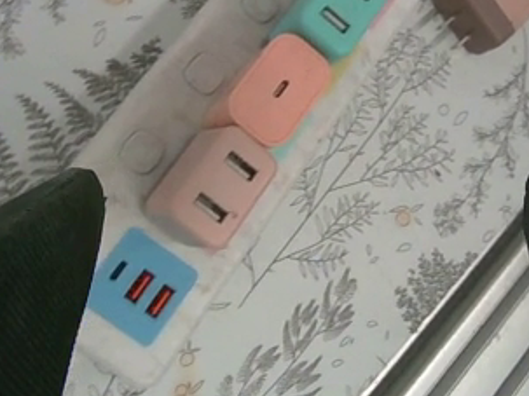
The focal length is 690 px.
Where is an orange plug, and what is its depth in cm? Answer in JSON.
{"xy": [281, 86], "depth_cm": 25.6}
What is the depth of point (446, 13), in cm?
36.9
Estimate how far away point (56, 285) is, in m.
0.124
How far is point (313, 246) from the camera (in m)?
0.324
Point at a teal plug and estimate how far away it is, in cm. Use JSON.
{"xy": [344, 4], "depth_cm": 26.6}
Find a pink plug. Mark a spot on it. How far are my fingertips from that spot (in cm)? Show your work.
Where the fingertips would meet: at (309, 185), depth ≈ 14.9 cm
Pink plug: at (208, 185), depth ≈ 23.4 cm
Ahead = object depth − fingertip depth = 23.4 − 14.9 = 8.5 cm
Right of the fingertips ≈ -3.4 cm
Down from the fingertips ≈ 1.1 cm
Distance = √(ahead² + right² + down²) = √(8.5² + (-3.4)² + 1.1²) = 9.2 cm
